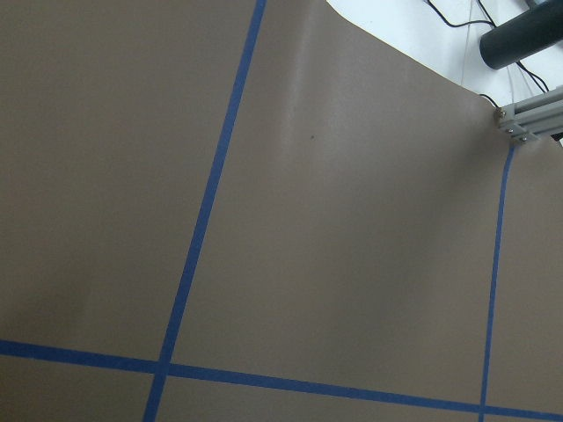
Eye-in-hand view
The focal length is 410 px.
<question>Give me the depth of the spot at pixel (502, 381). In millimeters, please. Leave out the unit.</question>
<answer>527</answer>
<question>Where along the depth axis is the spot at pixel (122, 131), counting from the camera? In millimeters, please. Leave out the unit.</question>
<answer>345</answer>
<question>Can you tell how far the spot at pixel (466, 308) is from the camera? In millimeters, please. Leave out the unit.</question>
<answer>510</answer>
